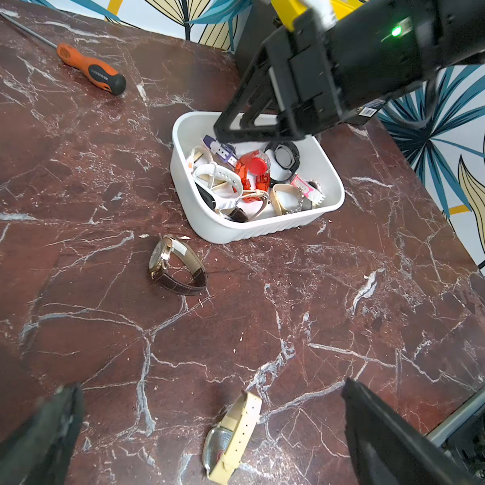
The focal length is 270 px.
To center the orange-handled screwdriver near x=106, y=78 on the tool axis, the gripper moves 14.6 cm left and 10.7 cm up.
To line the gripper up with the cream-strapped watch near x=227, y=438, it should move 1.4 cm right and 17.4 cm down.
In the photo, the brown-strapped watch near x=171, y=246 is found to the left of the gripper.
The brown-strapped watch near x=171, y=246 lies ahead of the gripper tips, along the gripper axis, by 19.0 cm.
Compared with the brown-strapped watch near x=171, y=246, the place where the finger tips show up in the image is lower.
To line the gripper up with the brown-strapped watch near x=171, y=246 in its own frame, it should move 4.3 cm left and 4.6 cm down.
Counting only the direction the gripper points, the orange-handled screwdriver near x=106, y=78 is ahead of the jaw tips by 36.9 cm.
